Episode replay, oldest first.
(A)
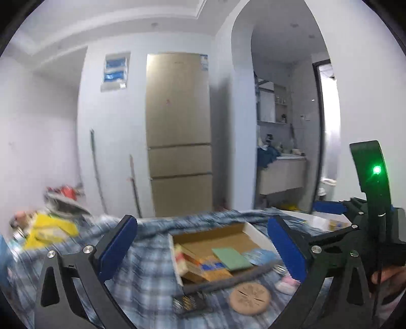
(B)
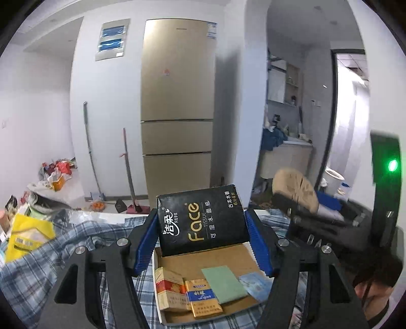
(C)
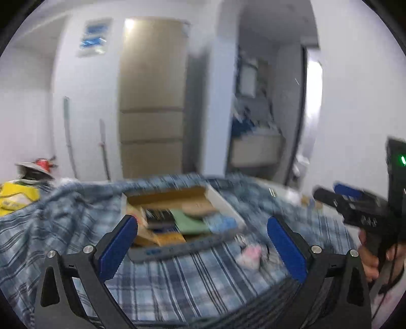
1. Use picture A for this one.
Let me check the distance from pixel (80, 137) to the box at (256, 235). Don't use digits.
One hundred ninety-four centimetres.
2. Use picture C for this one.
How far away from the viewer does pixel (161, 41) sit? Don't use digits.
Eighty-six centimetres.
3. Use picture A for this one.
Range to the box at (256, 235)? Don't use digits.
Forty centimetres.
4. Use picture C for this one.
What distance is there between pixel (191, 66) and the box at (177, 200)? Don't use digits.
One hundred sixty-four centimetres.
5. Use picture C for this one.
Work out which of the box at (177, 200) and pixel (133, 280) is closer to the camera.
Pixel (133, 280).
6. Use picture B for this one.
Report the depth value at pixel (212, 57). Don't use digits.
Ninety-one centimetres.
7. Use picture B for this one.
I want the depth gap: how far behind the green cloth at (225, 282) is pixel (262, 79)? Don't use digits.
Eighty-five centimetres.
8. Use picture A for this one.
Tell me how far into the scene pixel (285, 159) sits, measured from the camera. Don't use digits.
One hundred fifty-seven centimetres.
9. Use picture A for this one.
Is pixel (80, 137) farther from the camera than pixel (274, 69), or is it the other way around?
Pixel (274, 69).
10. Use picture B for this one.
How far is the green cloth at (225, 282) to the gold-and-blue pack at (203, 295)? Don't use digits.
Six centimetres.
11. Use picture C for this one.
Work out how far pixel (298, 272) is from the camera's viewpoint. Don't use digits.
Six centimetres.
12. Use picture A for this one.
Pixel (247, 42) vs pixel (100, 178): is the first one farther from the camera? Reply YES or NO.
NO.
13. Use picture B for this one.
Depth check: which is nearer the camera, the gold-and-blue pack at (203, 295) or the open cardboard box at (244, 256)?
The gold-and-blue pack.
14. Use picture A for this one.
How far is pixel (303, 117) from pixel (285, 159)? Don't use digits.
Eighty-five centimetres.
